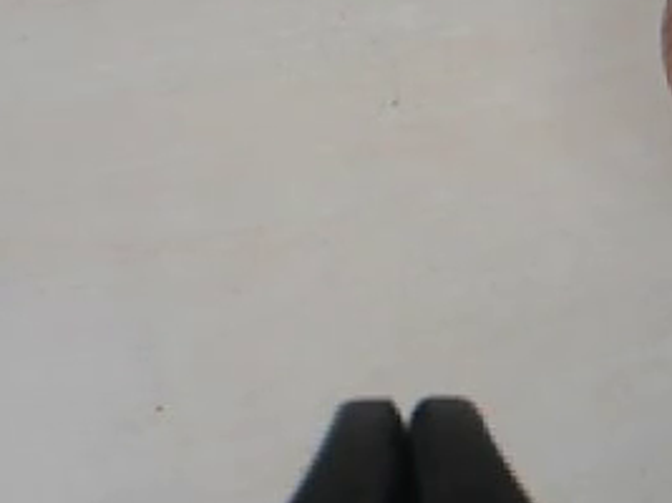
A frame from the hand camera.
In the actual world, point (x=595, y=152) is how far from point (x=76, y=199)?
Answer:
Roughly 12.9 cm in a straight line.
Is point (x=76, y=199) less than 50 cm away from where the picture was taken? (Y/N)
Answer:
Y.
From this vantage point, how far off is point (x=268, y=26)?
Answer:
Roughly 31.3 cm from the viewpoint.
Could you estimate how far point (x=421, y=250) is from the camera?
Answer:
Roughly 30.2 cm.
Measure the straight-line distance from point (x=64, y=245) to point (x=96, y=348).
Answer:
Just about 2.6 cm.
